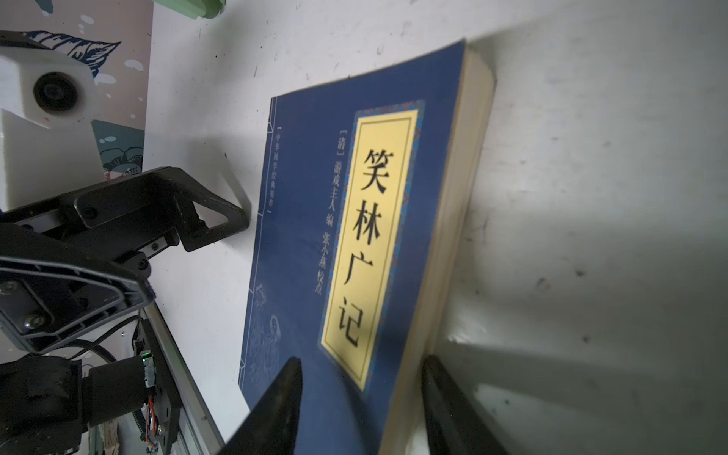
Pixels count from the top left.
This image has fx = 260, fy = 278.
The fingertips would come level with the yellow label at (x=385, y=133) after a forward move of 3.3 centimeters.
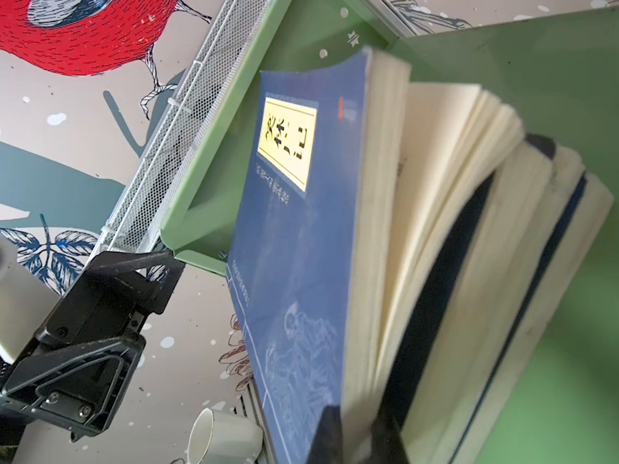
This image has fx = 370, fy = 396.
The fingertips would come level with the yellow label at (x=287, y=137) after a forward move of 10.0 centimeters.
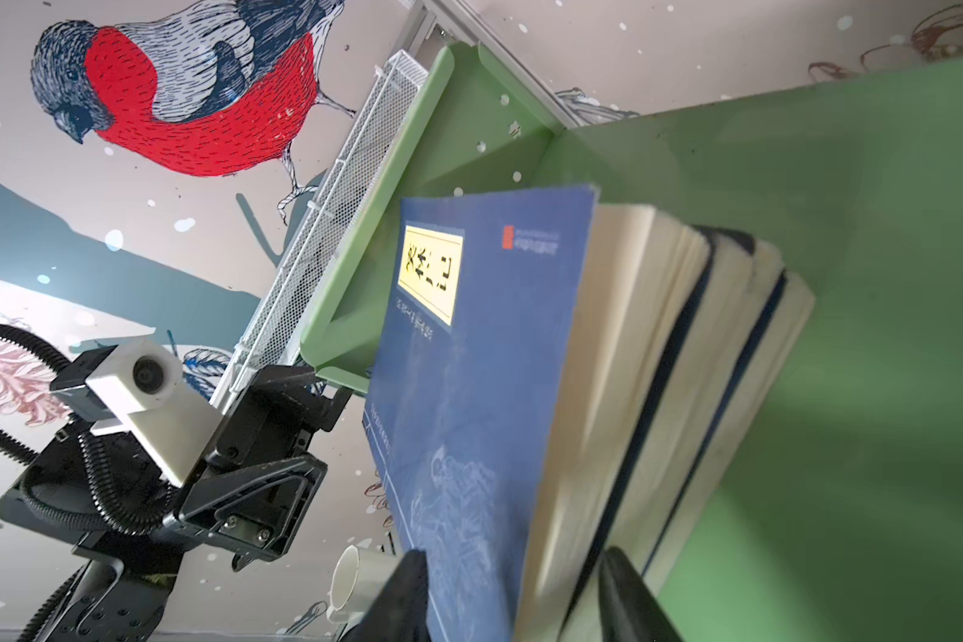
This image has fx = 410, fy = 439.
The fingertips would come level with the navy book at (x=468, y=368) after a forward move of 4.5 centimeters.
